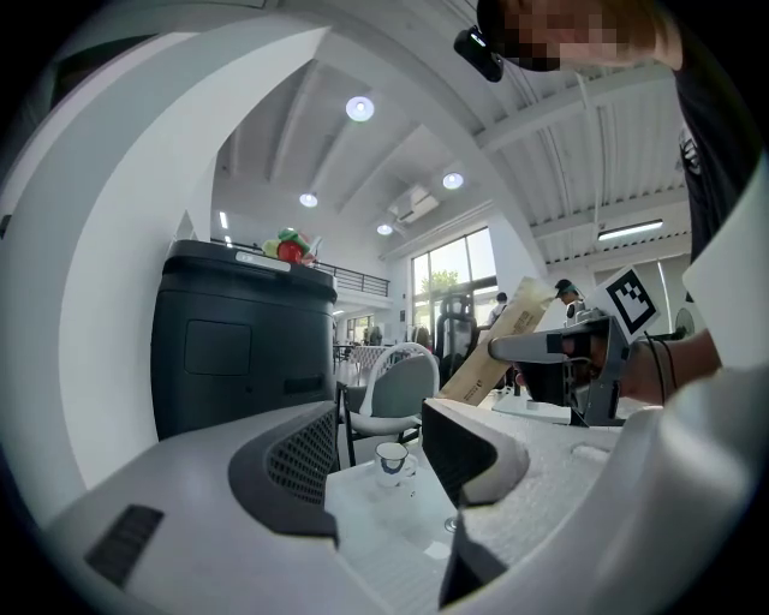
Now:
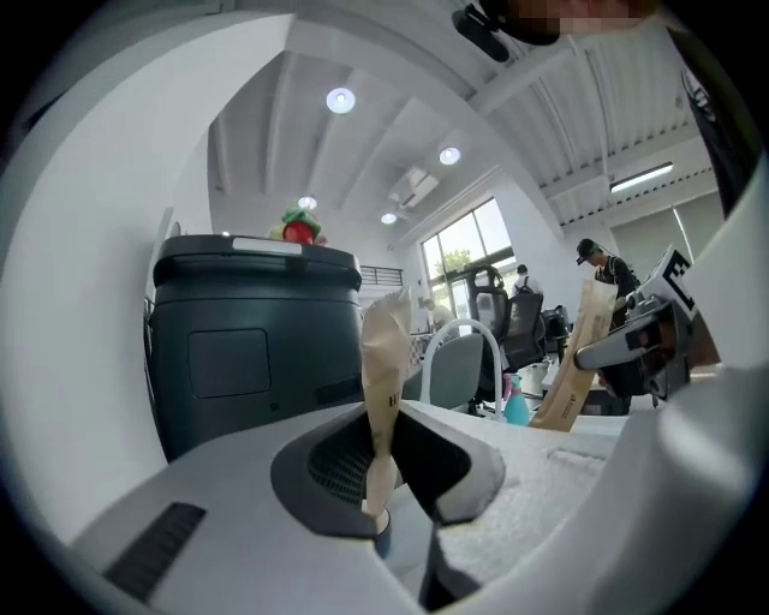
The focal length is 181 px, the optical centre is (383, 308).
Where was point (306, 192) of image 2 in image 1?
[310, 190]
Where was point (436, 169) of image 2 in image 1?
[438, 191]
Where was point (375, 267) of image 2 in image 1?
[364, 274]
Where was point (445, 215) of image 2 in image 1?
[438, 236]
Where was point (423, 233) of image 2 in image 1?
[415, 249]
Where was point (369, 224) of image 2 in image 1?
[365, 231]
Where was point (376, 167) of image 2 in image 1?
[381, 178]
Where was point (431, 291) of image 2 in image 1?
[414, 306]
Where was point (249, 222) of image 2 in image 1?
[248, 208]
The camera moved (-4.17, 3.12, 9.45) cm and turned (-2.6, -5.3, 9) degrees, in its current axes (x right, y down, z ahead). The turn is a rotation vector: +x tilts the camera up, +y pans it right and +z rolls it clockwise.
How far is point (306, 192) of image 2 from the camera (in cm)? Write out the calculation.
Same point in image 1: (310, 190)
Lens distortion: too large to triangulate
Estimated depth ≈ 505.1 cm
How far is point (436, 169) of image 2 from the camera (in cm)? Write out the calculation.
Same point in image 1: (438, 191)
Lens distortion: too large to triangulate
Estimated depth ≈ 455.8 cm
